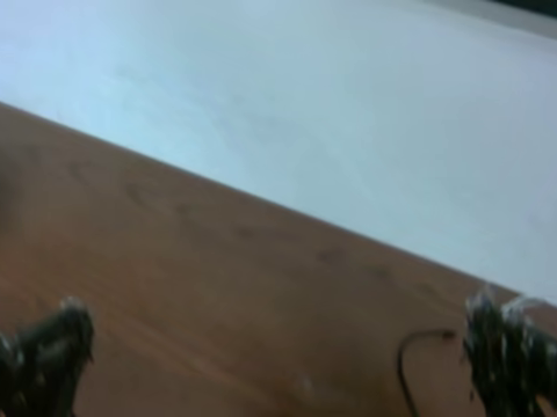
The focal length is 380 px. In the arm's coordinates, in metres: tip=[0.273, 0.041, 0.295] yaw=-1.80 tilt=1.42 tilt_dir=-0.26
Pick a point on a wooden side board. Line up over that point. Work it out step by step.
Wooden side board: at (258, 307)
Spot straight below the gripper: below the image
Offset right in the image ≈ 0.039 m
Offset up in the image ≈ 0.273 m
Image right, in the arm's axes = (cos(yaw), sin(yaw)) = (cos(-1.80), sin(-1.80)) = (-0.227, -0.974)
Image up, in the arm's axes = (-sin(yaw), cos(yaw)) = (0.974, -0.227)
Move = offset right × image right + offset up × image up = 0.039 × (-0.227, -0.974) + 0.273 × (0.974, -0.227) = (0.257, -0.100) m
Goal = tip + move = (0.273, 0.041) + (0.257, -0.100) = (0.530, -0.059) m
Distance to move = √(0.257² + (-0.100)²) = 0.276 m
Lined up already (within 0.02 m)? 0.276 ≥ 0.02, so no
